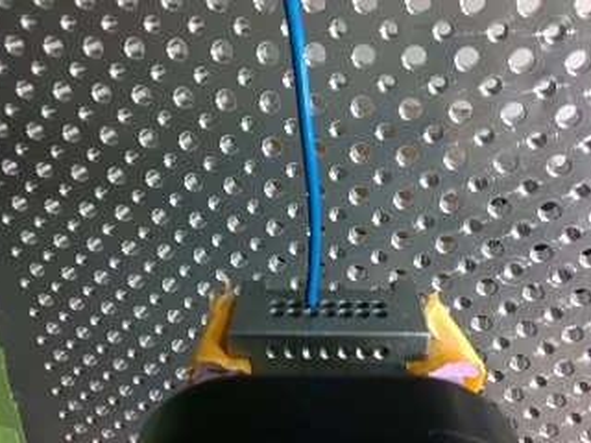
> How far does the connector seen at (329, 335) sit from the perforated table seen at (573, 185)?
[A] 22.8 centimetres
[B] 15.9 centimetres
B
> Tell me the distance from the viewpoint to the spot at pixel (84, 410).
[A] 36.2 centimetres
[B] 77.1 centimetres
A
> So is the connector seen at (329, 335) further from the camera than 7.2 centimetres, would you say?
[A] No
[B] Yes
B
> For the log: distance between the spot at pixel (109, 119) and the spot at pixel (401, 165)?
[A] 13.7 centimetres
[B] 7.2 centimetres
A
> The perforated table seen at (573, 185) is how far from the camera?
[A] 22.4 centimetres
[B] 39.2 centimetres
A
> From the spot at pixel (28, 368), how far is the spot at pixel (418, 131)?
[A] 60.9 centimetres
[B] 28.4 centimetres
B
> Need the farther of the spot at pixel (418, 131) and the spot at pixel (229, 285) from the camera.
[A] the spot at pixel (229, 285)
[B] the spot at pixel (418, 131)
A
> How far away from the viewer does the spot at pixel (28, 368) sit?
[A] 64.9 centimetres
[B] 35.7 centimetres
B
